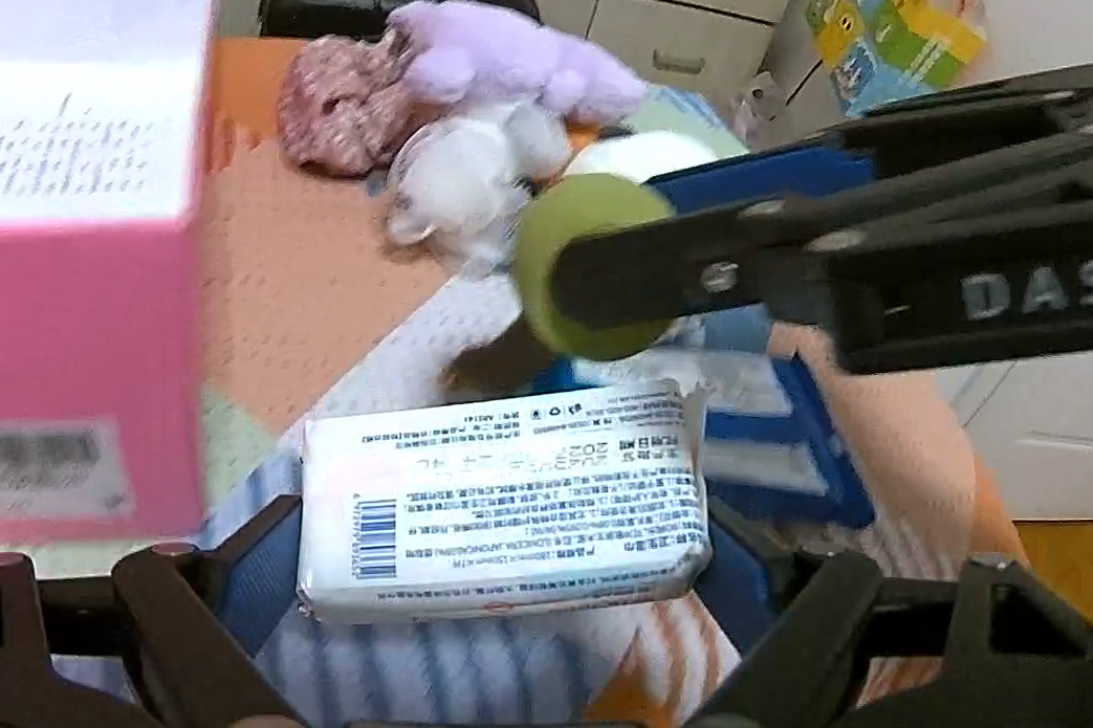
Input: If you measured the white tissue pack with a tape, what would you get along its longest side? Roughly is fine.
Output: approximately 3in
Input: Could you estimate how far the white tissue pack is from the camera? Roughly is fine.
Output: approximately 5in
